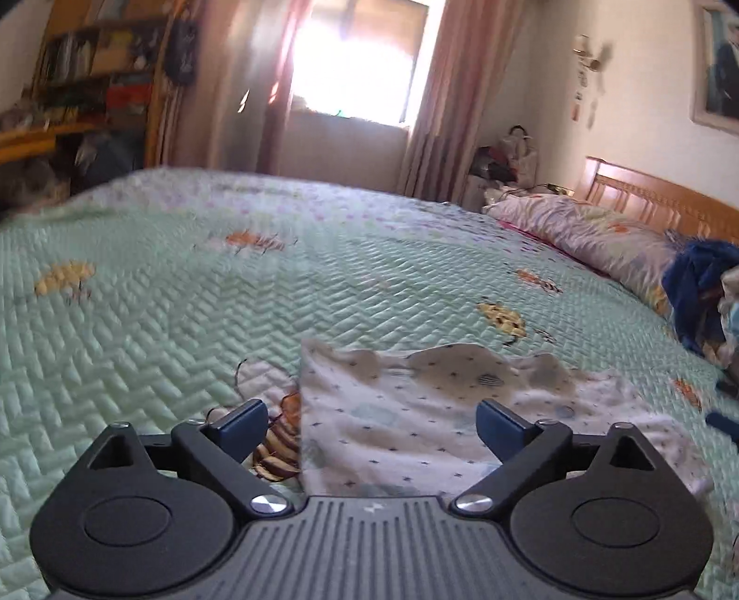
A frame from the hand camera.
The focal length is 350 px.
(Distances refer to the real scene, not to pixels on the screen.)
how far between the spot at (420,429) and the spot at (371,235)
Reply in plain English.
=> My estimate is 0.556 meters.
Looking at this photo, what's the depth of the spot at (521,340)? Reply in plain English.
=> That's 0.412 meters.
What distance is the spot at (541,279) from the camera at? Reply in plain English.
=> Its depth is about 0.732 meters.
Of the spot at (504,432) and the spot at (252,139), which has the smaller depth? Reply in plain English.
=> I'd say the spot at (504,432).
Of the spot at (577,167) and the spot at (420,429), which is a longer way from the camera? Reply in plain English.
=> The spot at (577,167), it's more distant.
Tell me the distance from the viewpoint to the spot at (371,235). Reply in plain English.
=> The spot at (371,235) sits about 0.743 meters away.
